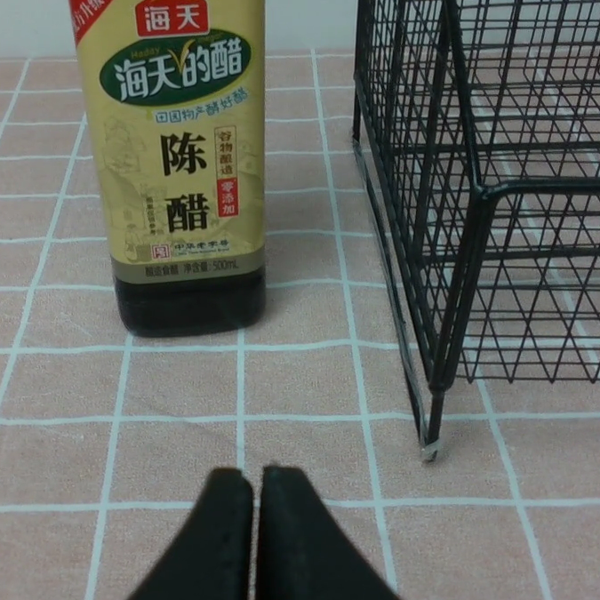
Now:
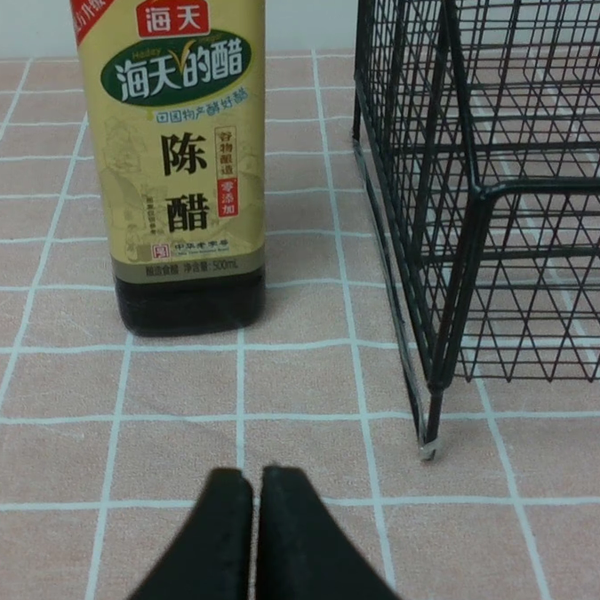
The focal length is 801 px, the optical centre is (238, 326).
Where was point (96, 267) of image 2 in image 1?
[96, 267]
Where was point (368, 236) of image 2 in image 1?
[369, 236]
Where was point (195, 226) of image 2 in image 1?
[195, 226]
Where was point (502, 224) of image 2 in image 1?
[504, 224]
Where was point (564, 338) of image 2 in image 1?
[567, 338]
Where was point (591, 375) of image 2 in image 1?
[593, 376]
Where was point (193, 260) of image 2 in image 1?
[193, 260]
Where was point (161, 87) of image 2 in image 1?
[160, 87]
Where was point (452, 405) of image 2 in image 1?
[454, 406]
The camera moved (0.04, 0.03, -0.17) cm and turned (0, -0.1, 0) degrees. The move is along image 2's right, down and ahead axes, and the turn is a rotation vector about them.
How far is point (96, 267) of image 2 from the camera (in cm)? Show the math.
In image 1: (96, 267)
Lens distortion: small
Corrected for the turn = (96, 267) rotated by (0, 0.1, 0) degrees = (97, 267)
Shift in x = 97 - 96 = 1 px, too small to triangulate
Estimated depth ≈ 39.5 cm
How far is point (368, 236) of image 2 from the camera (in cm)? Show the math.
In image 1: (369, 236)
Lens distortion: small
Corrected for the turn = (369, 236) rotated by (0, 0.1, 0) degrees = (370, 236)
Shift in x = 370 - 368 = 2 px, too small to triangulate
Estimated depth ≈ 41.0 cm
